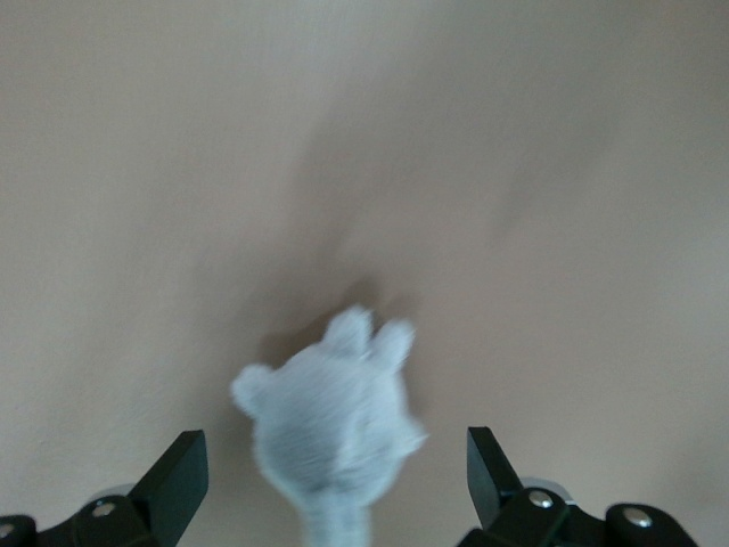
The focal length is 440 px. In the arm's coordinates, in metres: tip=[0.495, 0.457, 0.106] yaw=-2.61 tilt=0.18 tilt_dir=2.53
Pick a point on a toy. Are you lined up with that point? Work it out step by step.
Toy: pixel (335, 433)
Spot straight below the gripper: (335, 366)
Error right in the picture ≈ -0.002 m
Error up in the picture ≈ -0.023 m
Picture right, in the arm's axes = (cos(yaw), sin(yaw)) = (cos(-2.61), sin(-2.61)) = (-0.862, -0.507)
Picture up, in the arm's axes = (-sin(yaw), cos(yaw)) = (0.507, -0.862)
Move = error right × picture right + error up × picture up = -0.002 × (-0.862, -0.507) + (-0.023) × (0.507, -0.862) = (-0.010, 0.021) m
Goal = tip + move = (0.495, 0.457) + (-0.010, 0.021) = (0.485, 0.478) m
Length of the move = √((-0.010)² + 0.021²) = 0.023 m
Lined up (within 0.02 m)? 0.023 ≥ 0.02, so no
